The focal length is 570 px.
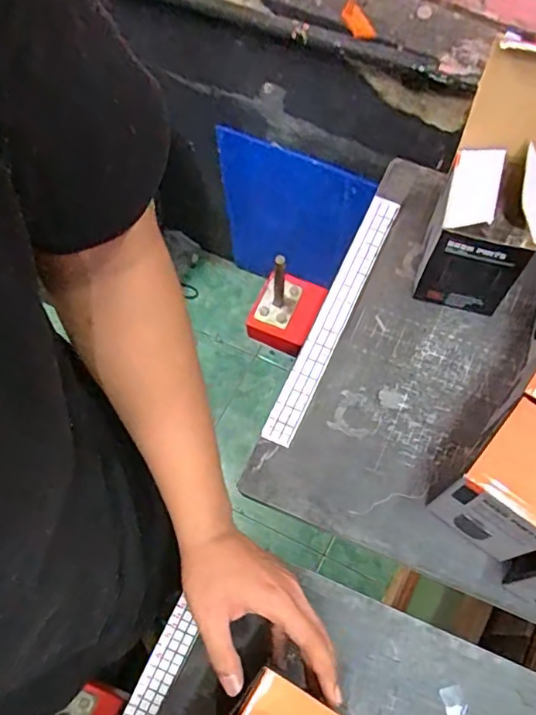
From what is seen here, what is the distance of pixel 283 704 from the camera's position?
36.7 centimetres

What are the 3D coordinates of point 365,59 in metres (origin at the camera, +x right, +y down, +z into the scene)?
(0.155, -0.444, 1.031)

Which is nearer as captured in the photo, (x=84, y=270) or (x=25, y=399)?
(x=25, y=399)

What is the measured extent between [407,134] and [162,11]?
19.27 inches

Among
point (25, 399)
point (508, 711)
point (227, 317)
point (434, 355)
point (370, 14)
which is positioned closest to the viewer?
point (25, 399)

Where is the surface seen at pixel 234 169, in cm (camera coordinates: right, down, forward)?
(-7.3, -39.0, 141.1)

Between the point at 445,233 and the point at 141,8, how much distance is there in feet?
2.93

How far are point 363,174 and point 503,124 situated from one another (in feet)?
2.17

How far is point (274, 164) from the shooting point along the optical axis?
52.15 inches

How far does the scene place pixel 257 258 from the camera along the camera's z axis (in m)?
1.65

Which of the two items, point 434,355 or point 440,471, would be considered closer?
point 440,471

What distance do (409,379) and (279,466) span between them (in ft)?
0.56

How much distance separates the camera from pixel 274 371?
5.034 ft

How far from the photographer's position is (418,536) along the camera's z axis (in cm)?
54.0

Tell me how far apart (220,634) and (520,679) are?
29.3cm

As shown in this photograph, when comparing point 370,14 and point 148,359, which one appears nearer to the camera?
point 148,359

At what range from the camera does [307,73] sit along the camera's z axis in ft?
3.65

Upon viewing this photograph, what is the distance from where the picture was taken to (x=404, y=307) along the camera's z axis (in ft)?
2.16

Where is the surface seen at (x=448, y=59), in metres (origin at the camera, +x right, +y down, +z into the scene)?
(0.274, -0.426, 0.989)

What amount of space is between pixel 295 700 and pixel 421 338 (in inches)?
15.99

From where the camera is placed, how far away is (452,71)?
38.80 inches

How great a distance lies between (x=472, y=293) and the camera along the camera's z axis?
621 mm

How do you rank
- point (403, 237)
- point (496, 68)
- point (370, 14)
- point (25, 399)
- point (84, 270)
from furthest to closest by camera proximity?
point (370, 14) → point (403, 237) → point (496, 68) → point (84, 270) → point (25, 399)
